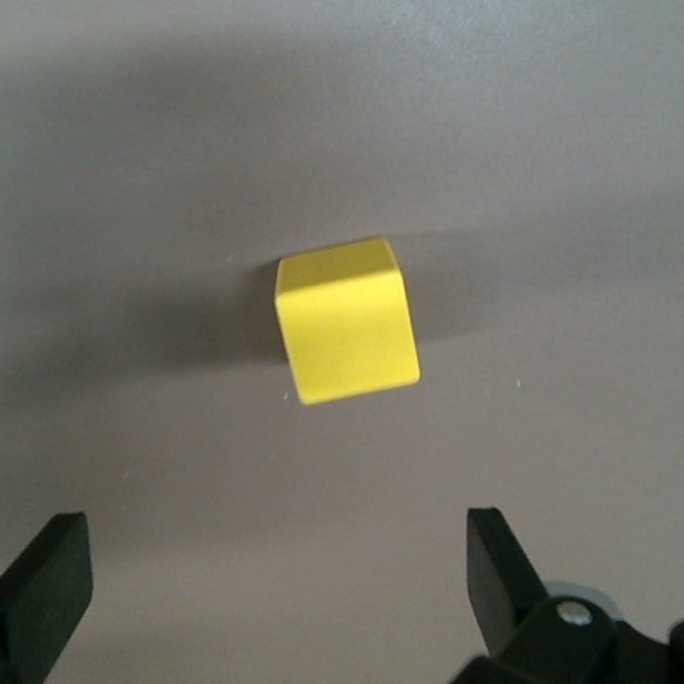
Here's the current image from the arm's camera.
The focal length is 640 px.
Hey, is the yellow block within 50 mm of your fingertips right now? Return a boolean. false
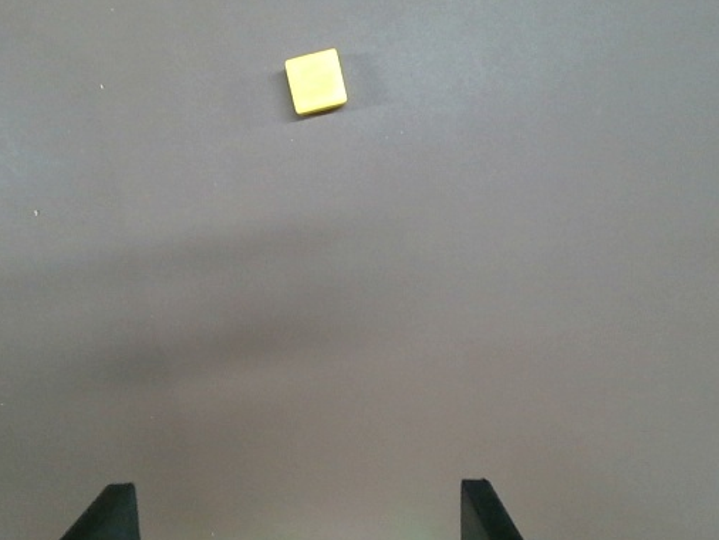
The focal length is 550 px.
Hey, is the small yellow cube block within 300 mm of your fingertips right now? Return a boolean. false
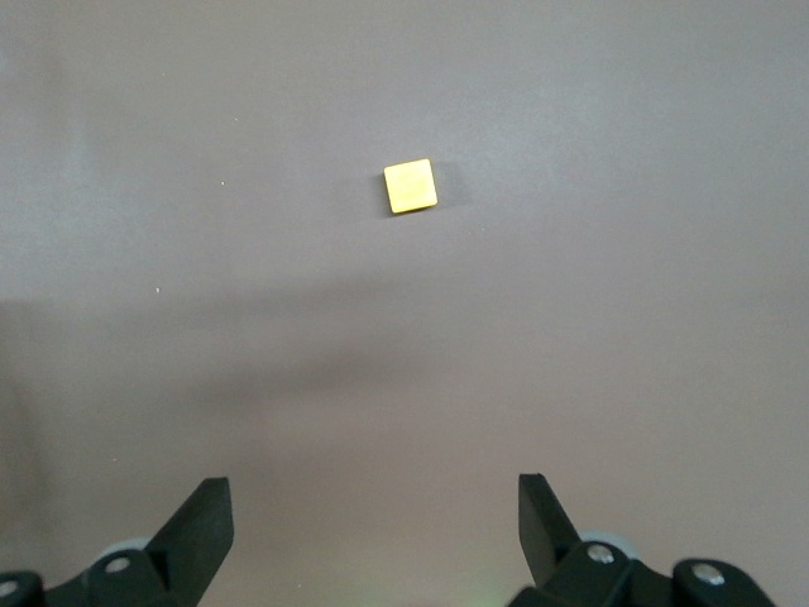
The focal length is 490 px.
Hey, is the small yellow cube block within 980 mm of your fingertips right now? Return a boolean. true
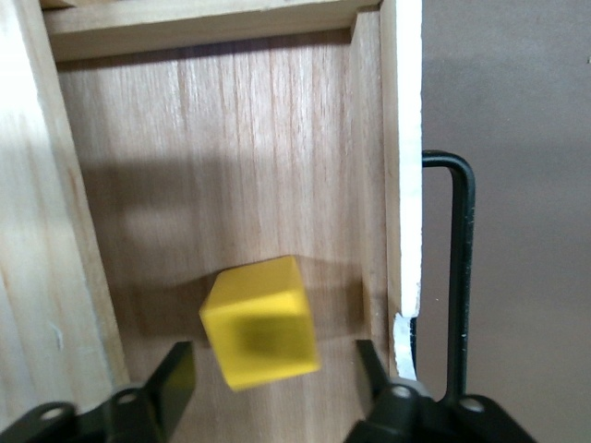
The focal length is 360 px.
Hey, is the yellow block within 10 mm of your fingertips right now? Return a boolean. false
